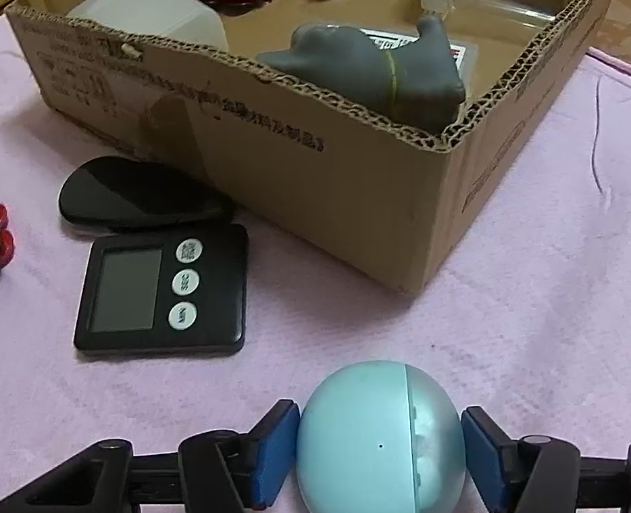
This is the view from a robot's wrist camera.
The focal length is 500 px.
> Compute the depth of the surface at (x=368, y=90) in camera coordinates. Give it in millimeters. Digits only.
163
> camera to the surface at (x=57, y=168) longer than camera to the surface at (x=1, y=315)?
yes
> Find the depth of the surface at (x=225, y=333). Give it in millimeters. Digits only.
171
> Compute the norm of the vector from the surface at (x=368, y=90) to the surface at (x=57, y=168). Give it in millimeters. Digits only.
170
